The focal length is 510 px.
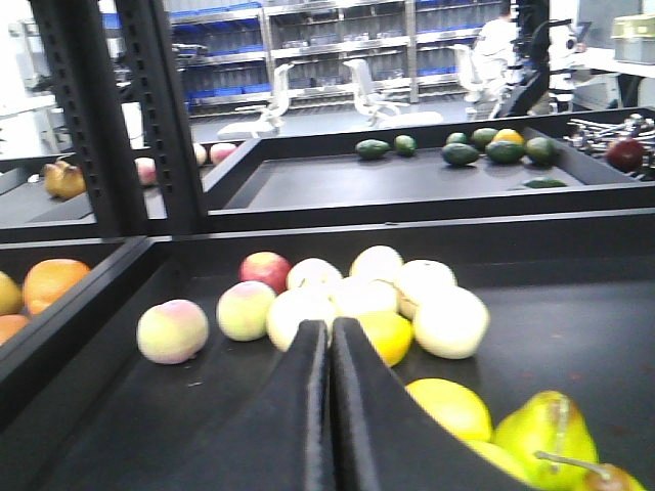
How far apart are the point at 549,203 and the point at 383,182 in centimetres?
46.6

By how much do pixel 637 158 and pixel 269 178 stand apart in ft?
2.881

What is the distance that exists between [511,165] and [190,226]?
0.842 metres

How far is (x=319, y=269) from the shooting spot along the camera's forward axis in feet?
2.257

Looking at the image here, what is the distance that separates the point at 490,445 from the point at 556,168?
101.7 cm

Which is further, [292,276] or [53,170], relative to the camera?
[53,170]

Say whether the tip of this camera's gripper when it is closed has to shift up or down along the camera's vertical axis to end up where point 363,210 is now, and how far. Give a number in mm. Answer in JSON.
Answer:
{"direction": "up", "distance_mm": 66}

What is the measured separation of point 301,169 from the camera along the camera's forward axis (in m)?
1.459

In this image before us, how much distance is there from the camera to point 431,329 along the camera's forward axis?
55.9 cm

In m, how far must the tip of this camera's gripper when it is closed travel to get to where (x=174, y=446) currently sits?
0.449

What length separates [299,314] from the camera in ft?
1.899

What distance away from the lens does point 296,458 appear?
0.065 meters

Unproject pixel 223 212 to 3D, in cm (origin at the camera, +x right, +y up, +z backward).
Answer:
(-18.9, 3.3, -93.4)

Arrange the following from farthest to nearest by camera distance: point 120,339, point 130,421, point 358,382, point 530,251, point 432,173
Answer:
point 432,173 > point 530,251 > point 120,339 > point 130,421 > point 358,382

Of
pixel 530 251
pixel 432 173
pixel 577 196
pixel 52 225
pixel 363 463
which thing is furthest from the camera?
pixel 432 173

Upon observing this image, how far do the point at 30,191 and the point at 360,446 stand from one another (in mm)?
1733

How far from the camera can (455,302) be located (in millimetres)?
561

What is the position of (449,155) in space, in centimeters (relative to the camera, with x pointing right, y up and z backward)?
(32.3, 19.4, -132.3)

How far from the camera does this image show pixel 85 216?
49.78 inches

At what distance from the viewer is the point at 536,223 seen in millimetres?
768

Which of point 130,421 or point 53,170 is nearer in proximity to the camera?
point 130,421

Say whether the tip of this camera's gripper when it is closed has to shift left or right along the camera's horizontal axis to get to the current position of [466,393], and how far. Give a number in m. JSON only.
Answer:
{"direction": "right", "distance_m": 0.123}

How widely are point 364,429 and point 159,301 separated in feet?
2.488

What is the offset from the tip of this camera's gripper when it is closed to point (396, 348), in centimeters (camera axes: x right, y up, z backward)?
(7.8, -10.0, -43.8)

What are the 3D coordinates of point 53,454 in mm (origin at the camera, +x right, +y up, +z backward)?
(-268, -221, -504)

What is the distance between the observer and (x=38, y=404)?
1.683 feet
